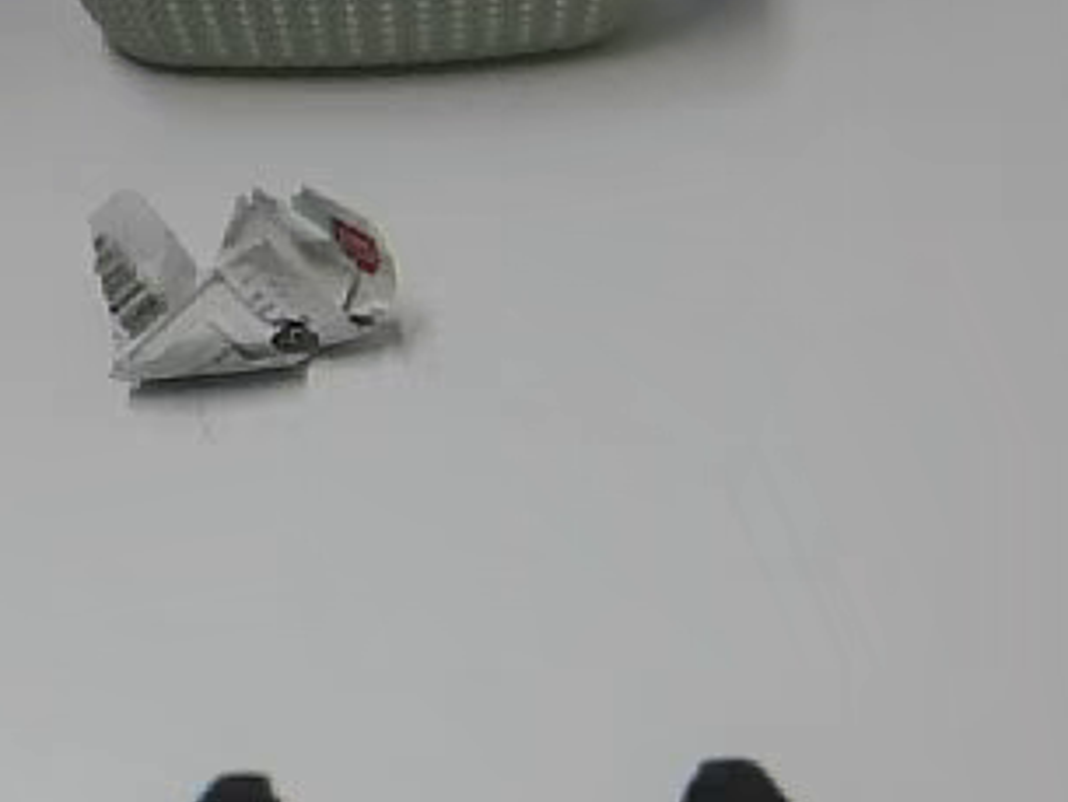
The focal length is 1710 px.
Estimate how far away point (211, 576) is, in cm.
40.5
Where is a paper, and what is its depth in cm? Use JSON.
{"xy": [302, 281], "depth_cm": 43.6}
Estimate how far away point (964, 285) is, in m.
0.46
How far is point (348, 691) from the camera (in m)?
0.39
